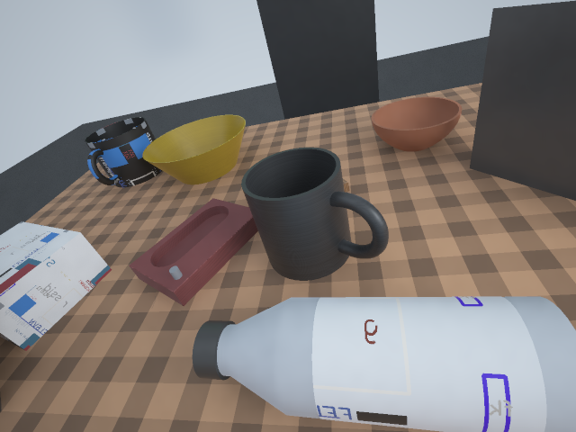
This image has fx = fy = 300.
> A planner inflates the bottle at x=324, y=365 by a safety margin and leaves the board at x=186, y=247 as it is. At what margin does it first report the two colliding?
Around 6.2 centimeters
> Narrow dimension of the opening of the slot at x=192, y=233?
Around 3.4 centimeters
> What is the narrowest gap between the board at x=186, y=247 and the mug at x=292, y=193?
Around 2.4 centimeters
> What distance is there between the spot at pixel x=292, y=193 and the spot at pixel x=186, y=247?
Around 11.2 centimeters
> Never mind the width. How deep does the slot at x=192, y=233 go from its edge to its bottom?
Around 1.0 centimeters
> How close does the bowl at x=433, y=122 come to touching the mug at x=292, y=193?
Around 11.6 centimeters
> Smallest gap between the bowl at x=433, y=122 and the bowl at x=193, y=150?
Around 15.6 centimeters
